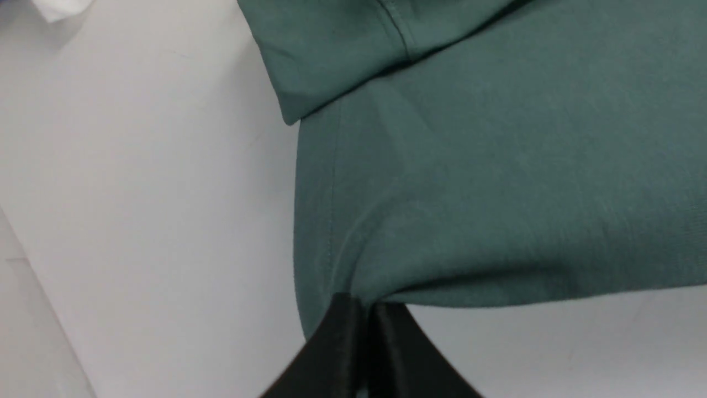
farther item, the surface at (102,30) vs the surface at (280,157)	surface at (102,30)
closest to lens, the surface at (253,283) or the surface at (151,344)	surface at (253,283)
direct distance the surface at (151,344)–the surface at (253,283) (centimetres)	11.8
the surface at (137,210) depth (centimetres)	36.8
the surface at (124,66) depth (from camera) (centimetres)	35.8
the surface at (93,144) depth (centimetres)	38.7
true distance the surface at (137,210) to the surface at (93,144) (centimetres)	6.9
